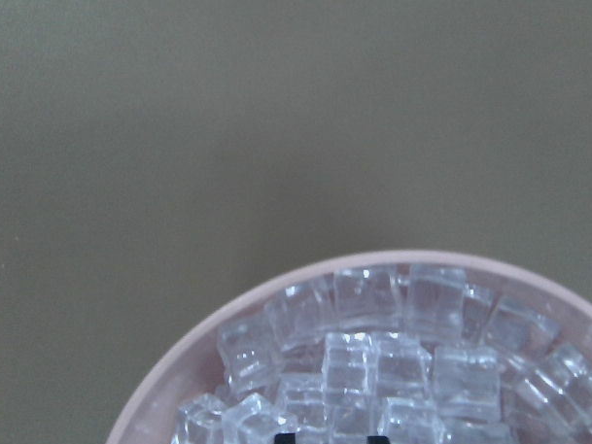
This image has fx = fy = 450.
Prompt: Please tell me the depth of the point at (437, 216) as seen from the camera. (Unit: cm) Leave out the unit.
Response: 22.9

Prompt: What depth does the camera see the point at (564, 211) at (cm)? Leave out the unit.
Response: 23.1

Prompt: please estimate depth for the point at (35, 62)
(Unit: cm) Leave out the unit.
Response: 21.7

